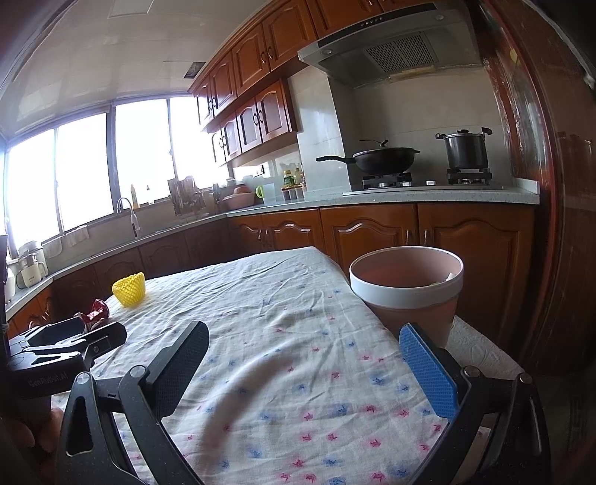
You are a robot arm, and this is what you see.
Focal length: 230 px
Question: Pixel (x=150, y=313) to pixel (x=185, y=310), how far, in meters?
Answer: 0.092

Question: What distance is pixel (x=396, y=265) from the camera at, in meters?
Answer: 0.442

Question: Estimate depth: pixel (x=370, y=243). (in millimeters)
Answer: 897

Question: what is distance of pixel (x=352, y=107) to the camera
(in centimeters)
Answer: 117.9

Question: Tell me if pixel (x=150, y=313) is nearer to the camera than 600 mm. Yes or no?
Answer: yes

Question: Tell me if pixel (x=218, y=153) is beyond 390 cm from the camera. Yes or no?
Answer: no

